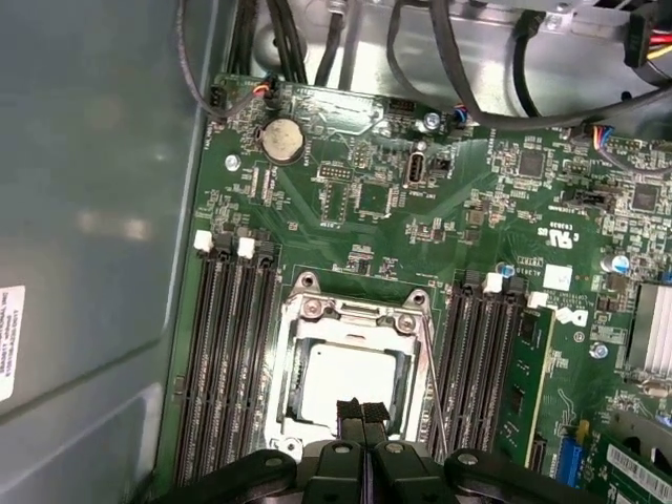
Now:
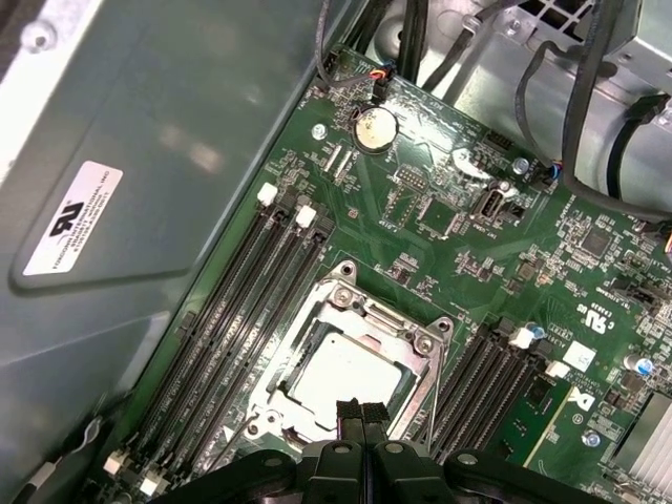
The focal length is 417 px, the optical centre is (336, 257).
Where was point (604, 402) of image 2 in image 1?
[598, 312]
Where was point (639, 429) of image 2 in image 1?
[641, 324]
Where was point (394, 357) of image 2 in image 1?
[382, 346]
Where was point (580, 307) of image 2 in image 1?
[540, 230]
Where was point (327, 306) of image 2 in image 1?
[301, 322]
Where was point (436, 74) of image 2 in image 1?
[322, 65]
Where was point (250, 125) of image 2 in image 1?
[158, 184]
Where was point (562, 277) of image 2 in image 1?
[512, 210]
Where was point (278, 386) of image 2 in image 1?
[286, 414]
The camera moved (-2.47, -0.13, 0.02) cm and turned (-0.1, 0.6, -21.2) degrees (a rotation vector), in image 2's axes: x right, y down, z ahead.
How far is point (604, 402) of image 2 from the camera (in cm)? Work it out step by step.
Match in image 1: (598, 312)
Lens distortion: small
Without the rotation = (598, 312) rotated by (0.1, -0.6, 21.2) degrees = (555, 401)
Disparity in x = 555 − 604 = -49 px
Pixels from centre = 555 − 336 = 219 px
Depth = (focal length × move right − pixels from centre × move ahead) ÷ disparity = (417 × (-2.47) − 219 × 0.02) ÷ (-49) = (-1029.99 − 4.38) ÷ (-49) = -1034.37 ÷ (-49) = 21.1 cm
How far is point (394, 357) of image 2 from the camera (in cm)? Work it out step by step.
Match in image 1: (382, 346)
Lens distortion: small
Without the rotation = (382, 346) rotated by (0.1, -0.6, 21.2) degrees = (343, 355)
Disparity in x = 343 − 394 = -51 px
Pixels from centre = 343 − 336 = 7 px
Depth = (focal length × move right − pixels from centre × move ahead) ÷ disparity = (417 × (-2.47) − 7 × 0.02) ÷ (-51) = (-1029.99 − 0.14) ÷ (-51) = -1030.13 ÷ (-51) = 20.2 cm
